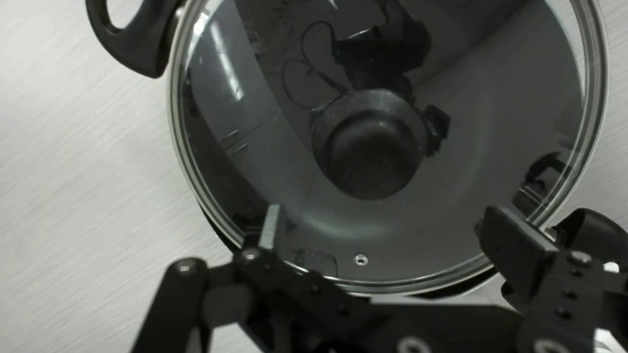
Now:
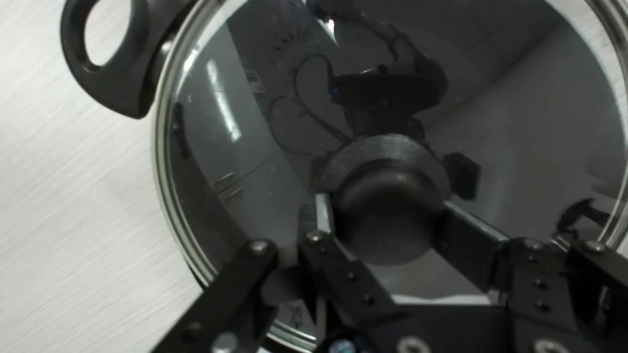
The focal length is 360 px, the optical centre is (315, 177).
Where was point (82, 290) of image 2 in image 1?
[105, 244]
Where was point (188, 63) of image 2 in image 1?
[199, 26]
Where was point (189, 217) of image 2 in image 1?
[204, 167]
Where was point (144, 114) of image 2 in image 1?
[160, 74]
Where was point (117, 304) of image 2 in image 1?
[138, 256]
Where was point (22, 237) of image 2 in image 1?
[49, 196]
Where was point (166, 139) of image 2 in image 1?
[182, 96]
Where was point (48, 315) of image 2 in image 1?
[76, 267]
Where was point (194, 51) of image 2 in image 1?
[203, 15]
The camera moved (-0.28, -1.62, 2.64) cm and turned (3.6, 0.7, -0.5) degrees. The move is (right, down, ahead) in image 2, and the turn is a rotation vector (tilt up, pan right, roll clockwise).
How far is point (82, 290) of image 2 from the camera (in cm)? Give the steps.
Same point in image 1: (105, 244)
Lens distortion: small
Without the rotation = (105, 244) rotated by (-3.6, -0.7, 0.5) degrees = (95, 266)
Disparity in y = 266 - 290 = -24 px
Pixels from centre = 266 - 177 = 89 px
Depth = (focal length * move down - pixels from centre * move ahead) / disparity = (360 * (-1.62) - 89 * 2.64) / (-24) = (-583.2 - 234.96) / (-24) = -818.16 / (-24) = 34.1 cm
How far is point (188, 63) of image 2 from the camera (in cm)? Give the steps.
Same point in image 1: (199, 26)
Lens distortion: small
Without the rotation = (199, 26) rotated by (-3.6, -0.7, 0.5) degrees = (198, 50)
Disparity in y = 50 - 63 = -13 px
Pixels from centre = 50 - 177 = -127 px
Depth = (focal length * move down - pixels from centre * move ahead) / disparity = (360 * (-1.62) - (-127) * 2.64) / (-13) = (-583.2 - (-335.28)) / (-13) = -247.92 / (-13) = 19.1 cm
